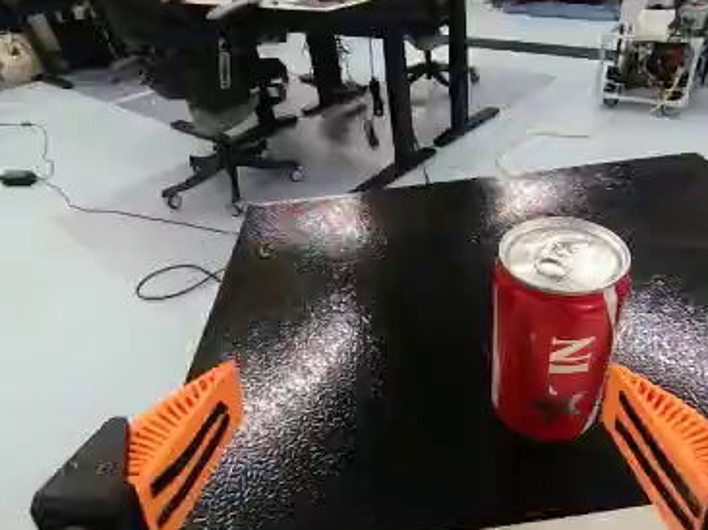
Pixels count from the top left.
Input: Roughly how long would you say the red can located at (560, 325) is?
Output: 11.5cm
